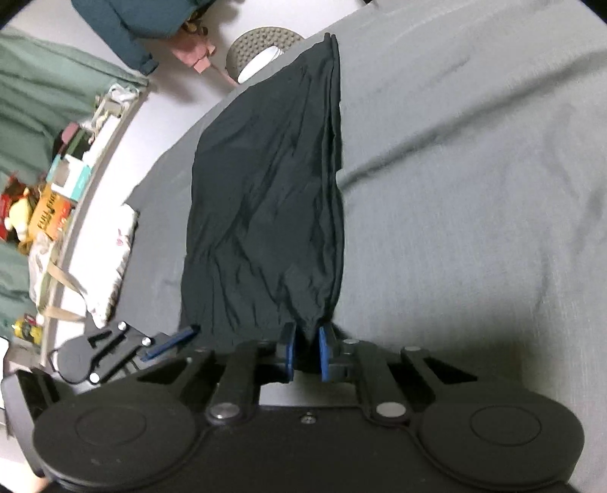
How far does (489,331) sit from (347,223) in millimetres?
116

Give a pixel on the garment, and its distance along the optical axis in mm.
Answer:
(266, 190), 243 mm

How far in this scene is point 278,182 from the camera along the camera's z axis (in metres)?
0.236

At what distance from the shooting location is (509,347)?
0.350 ft

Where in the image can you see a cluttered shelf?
(49, 205)

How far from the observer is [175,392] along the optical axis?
6.1cm

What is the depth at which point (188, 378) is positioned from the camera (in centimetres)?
6.8

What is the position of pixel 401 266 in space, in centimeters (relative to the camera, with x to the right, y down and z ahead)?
(5.4, 0.2, 15.9)

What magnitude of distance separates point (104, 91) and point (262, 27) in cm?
84.1

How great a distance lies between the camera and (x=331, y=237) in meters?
0.190

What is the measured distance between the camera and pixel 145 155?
1.007 meters

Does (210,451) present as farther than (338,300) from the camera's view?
No

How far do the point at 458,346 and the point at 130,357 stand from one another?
233mm

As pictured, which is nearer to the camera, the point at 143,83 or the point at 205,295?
the point at 205,295

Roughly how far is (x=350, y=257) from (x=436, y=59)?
194 mm

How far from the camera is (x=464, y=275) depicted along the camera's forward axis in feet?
0.439

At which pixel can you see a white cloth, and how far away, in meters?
(114, 258), 0.489 meters

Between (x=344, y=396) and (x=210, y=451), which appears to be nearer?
(x=210, y=451)

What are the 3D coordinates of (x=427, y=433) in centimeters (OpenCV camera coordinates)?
(2.5, 3.5, 4.7)

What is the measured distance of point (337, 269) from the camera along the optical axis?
178 mm
